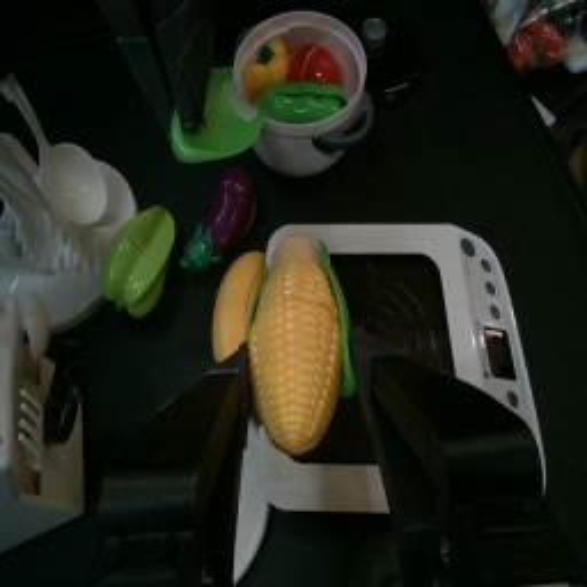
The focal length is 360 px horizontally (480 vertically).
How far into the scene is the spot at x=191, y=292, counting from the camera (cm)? approx. 29.0 cm
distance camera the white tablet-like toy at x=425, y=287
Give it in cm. approx. 24.8 cm
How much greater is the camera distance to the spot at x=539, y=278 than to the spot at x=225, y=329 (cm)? approx. 4.2 cm
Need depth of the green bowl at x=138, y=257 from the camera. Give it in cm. approx. 26.1 cm
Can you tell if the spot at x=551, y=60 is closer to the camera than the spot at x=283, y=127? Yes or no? no
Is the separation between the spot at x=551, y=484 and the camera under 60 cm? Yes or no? yes
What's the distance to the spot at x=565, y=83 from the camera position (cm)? approx. 57.3 cm
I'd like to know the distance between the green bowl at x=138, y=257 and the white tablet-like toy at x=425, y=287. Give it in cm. approx. 20.5 cm
